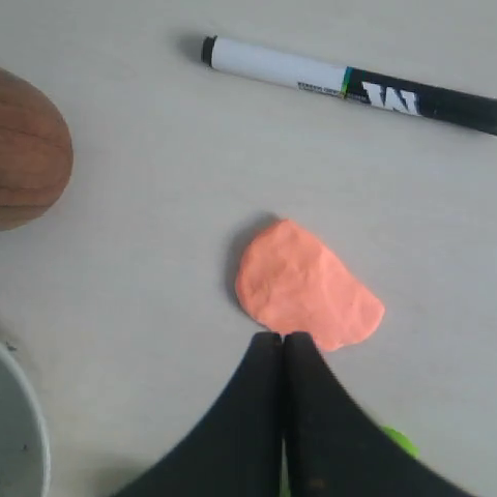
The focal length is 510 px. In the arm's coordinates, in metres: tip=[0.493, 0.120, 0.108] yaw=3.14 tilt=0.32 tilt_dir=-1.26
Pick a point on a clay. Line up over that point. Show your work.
Clay: at (294, 287)
Going straight down, the gripper lands at: (302, 287)
Error right in the picture: about -0.003 m
Error up in the picture: about 0.000 m
Picture right, in the arm's axes = (cos(yaw), sin(yaw)) = (cos(3.14), sin(3.14)) = (-1.000, 0.002)
Picture up, in the arm's axes = (-sin(yaw), cos(yaw)) = (-0.002, -1.000)
Move = error right * picture right + error up * picture up = -0.003 * (-1.000, 0.002) + 0.000 * (-0.002, -1.000) = (0.003, 0.000) m
New position = tip + move = (0.493, 0.120) + (0.003, 0.000) = (0.496, 0.120) m
Length of the move = sqrt(0.003^2 + 0.000^2) = 0.003 m
Lined up already (within 0.02 m)? 0.003 < 0.02, so yes
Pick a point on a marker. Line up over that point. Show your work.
Marker: at (483, 114)
Going straight down, the gripper lands at: (302, 287)
Error right in the picture: about 0.081 m
Error up in the picture: about 0.081 m
Picture right, in the arm's axes = (cos(yaw), sin(yaw)) = (cos(3.14), sin(3.14)) = (-1.000, 0.002)
Picture up, in the arm's axes = (-sin(yaw), cos(yaw)) = (-0.002, -1.000)
Move = error right * picture right + error up * picture up = 0.081 * (-1.000, 0.002) + 0.081 * (-0.002, -1.000) = (-0.081, -0.081) m
New position = tip + move = (0.493, 0.120) + (-0.081, -0.081) = (0.412, 0.039) m
Length of the move = sqrt((-0.081)^2 + (-0.081)^2) = 0.115 m
Lined up already (within 0.02 m)? 0.115 >= 0.02, so no
